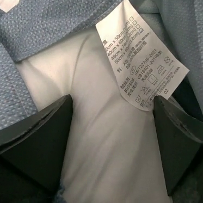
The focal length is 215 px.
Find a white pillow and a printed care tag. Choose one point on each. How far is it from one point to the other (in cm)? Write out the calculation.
White pillow: pixel (105, 143), depth ≈ 13.4 cm
Printed care tag: pixel (138, 69), depth ≈ 14.3 cm
Difference in the image plane ≈ 5.1 cm
Depth difference = 14.3 - 13.4 = 0.9 cm
Total distance = sqrt(difference in the image plane^2 + depth difference^2) = sqrt(5.1^2 + 0.9^2) = 5.2 cm
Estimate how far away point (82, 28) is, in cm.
14.6
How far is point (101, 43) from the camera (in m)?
0.155
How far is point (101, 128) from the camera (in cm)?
13.6
